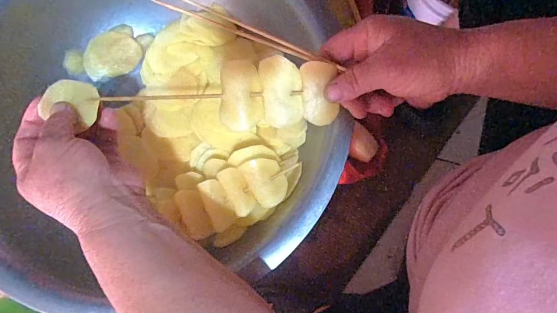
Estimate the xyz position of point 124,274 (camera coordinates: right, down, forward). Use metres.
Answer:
(-0.101, 0.078, 0.236)

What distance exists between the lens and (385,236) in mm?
668

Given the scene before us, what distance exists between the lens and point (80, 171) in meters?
0.257

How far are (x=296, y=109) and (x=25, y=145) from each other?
0.228m

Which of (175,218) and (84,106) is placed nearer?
(84,106)

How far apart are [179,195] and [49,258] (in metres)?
0.133

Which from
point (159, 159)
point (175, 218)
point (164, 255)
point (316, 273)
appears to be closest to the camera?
point (164, 255)

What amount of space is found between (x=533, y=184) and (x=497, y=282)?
5.7cm

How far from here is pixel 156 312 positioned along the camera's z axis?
0.222 metres

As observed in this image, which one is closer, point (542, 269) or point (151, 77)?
point (542, 269)

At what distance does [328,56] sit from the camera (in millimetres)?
310

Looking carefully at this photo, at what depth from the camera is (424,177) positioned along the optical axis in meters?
0.677

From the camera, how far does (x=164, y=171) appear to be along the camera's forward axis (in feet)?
1.403

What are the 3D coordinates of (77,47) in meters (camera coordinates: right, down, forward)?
(-0.257, -0.140, 0.459)

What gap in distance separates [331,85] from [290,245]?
0.146m

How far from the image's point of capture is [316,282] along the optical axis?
624 millimetres

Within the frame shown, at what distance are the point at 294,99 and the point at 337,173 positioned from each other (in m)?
0.079

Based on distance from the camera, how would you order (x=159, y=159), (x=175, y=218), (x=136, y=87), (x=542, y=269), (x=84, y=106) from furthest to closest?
1. (x=136, y=87)
2. (x=159, y=159)
3. (x=175, y=218)
4. (x=84, y=106)
5. (x=542, y=269)

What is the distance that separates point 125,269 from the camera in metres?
0.237

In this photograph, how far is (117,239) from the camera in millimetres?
244

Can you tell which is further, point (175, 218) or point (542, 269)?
point (175, 218)

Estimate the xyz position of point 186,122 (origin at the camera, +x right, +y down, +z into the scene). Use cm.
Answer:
(-11.1, -4.1, 43.3)
